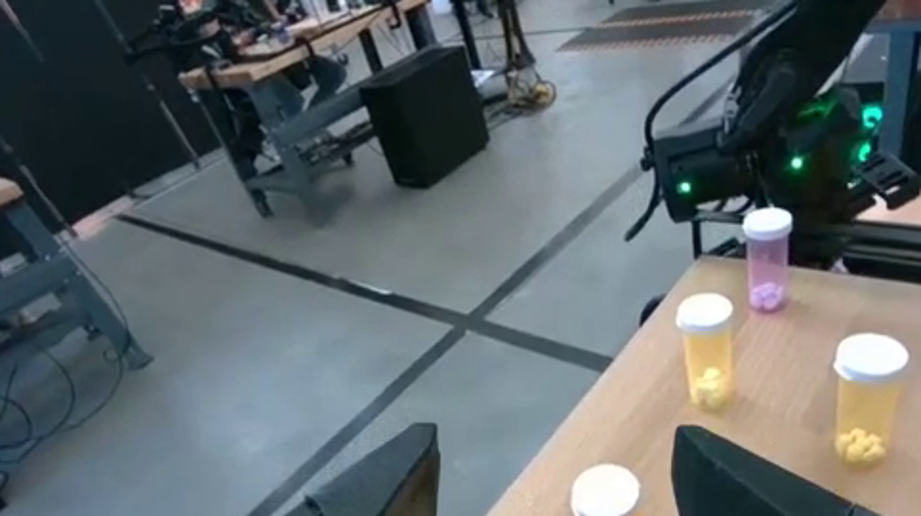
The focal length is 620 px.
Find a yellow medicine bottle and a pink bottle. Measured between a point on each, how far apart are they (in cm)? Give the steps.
Yellow medicine bottle: pixel (607, 492), depth ≈ 23.8 cm
Pink bottle: pixel (767, 221), depth ≈ 35.7 cm
Gap across the image ≈ 17.1 cm
Depth gap = 35.7 − 23.8 = 11.9 cm
Distance = √(gap across the image² + depth gap²) = √(17.1² + 11.9²) = 20.8 cm
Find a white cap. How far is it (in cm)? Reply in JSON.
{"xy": [874, 358], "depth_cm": 25.3}
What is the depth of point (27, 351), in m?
2.52
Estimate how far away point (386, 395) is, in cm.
199.9
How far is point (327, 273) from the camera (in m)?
2.79
